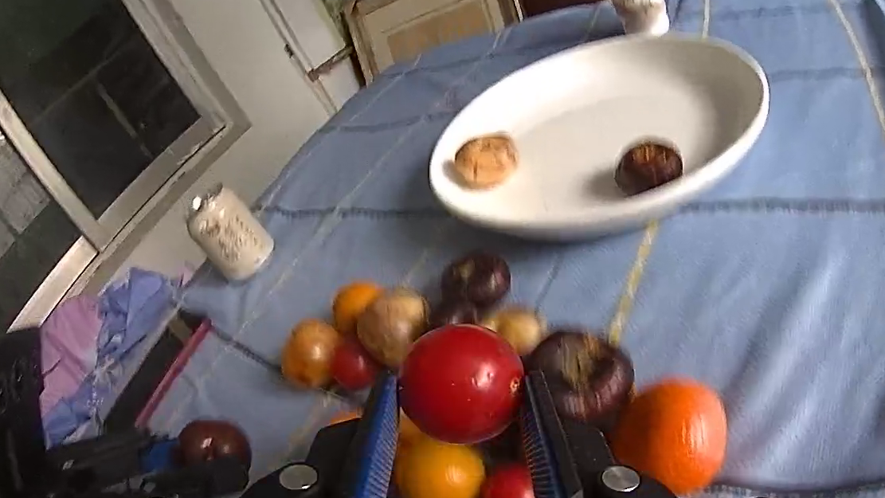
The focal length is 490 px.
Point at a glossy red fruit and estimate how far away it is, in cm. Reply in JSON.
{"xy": [460, 374], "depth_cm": 11.5}
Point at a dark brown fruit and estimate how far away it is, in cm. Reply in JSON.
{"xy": [650, 162], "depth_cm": 26.4}
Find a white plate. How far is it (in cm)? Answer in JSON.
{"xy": [575, 108], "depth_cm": 39.8}
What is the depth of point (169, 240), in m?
1.210
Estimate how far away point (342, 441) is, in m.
0.092
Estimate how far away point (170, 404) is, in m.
0.367
